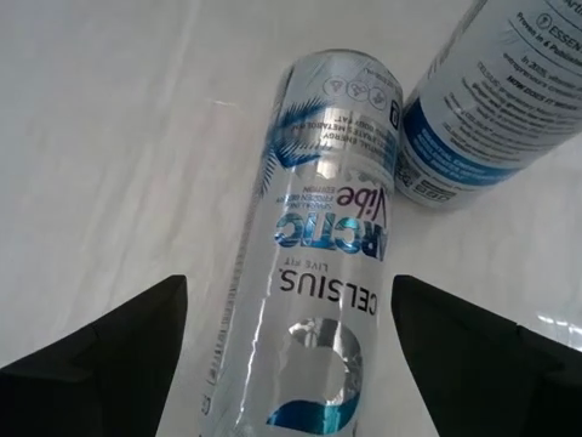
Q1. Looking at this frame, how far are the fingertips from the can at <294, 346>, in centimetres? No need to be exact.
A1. 2 cm

